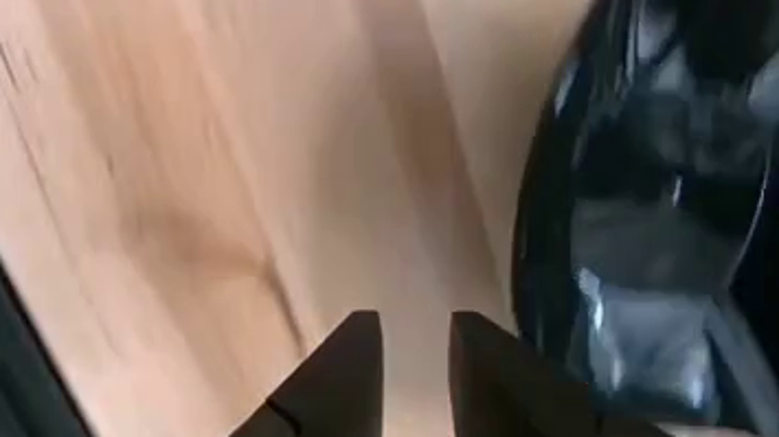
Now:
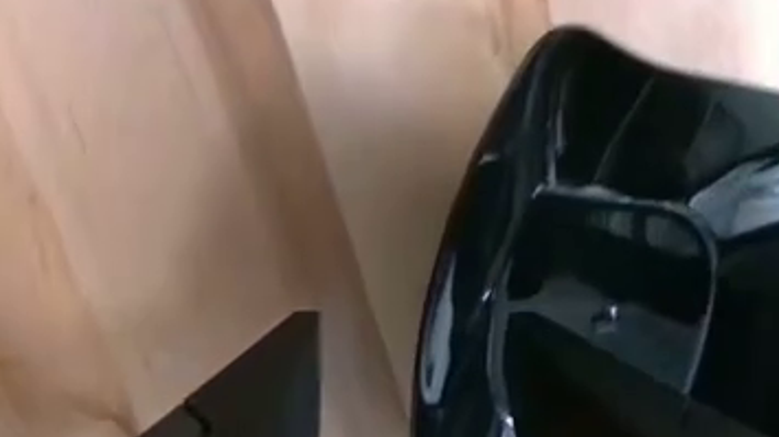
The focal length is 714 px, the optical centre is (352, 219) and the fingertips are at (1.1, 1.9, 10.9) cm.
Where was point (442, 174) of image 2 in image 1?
[535, 67]
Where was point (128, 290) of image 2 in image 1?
[273, 162]
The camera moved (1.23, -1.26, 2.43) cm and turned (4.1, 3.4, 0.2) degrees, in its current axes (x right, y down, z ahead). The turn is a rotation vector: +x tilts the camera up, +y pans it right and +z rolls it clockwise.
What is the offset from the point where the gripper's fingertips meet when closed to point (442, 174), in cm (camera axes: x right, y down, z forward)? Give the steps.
In image 1: (535, 67)
Lens distortion: small
With the camera's turn undone = (535, 67) rotated by (-4.1, -3.4, -0.2) degrees = (488, 121)
Shift in y = 121 - 174 = -53 px
Pixels from centre = 121 - 219 = -98 px
Depth = (focal length · move down - pixels from centre · move ahead) / shift = (714 · (-1.26) - (-98) · 2.43) / (-53) = (-899.64 - (-238.14)) / (-53) = -661.5 / (-53) = 12.5 cm
Right of the camera = (x - centre x) · depth / focal length = (442 - 352) · 12.5 / 714 = 1.6 cm
Down from the camera = (y - centre y) · depth / focal length = (174 - 219) · 12.5 / 714 = -0.8 cm
From the fingertips = (right, down, depth) - fingertips = (1.6, -0.8, 12.5) - (1.1, 1.9, 10.9) = (0.5, -2.7, 1.6) cm
Would the fingertips close on that exact spot? no
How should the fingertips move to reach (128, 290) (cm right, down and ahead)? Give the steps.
In image 1: (273, 162)
Lens distortion: small
With the camera's turn undone = (273, 162) rotated by (-4.1, -3.4, -0.2) degrees = (230, 213)
Shift in x = 230 - 128 = 102 px
Pixels from centre = 230 - 352 = -122 px
Depth = (focal length · move right - pixels from centre · move ahead) / shift = (714 · 1.23 - (-122) · 2.43) / 102 = (878.22 - (-296.46)) / 102 = 1174.68 / 102 = 11.5 cm
Right of the camera = (x - centre x) · depth / focal length = (128 - 352) · 11.5 / 714 = -3.6 cm
Down from the camera = (y - centre y) · depth / focal length = (290 - 219) · 11.5 / 714 = 1.1 cm
From the fingertips = (right, down, depth) - fingertips = (-3.6, 1.1, 11.5) - (1.1, 1.9, 10.9) = (-4.7, -0.8, 0.6) cm
Would the fingertips close on that exact spot? maybe
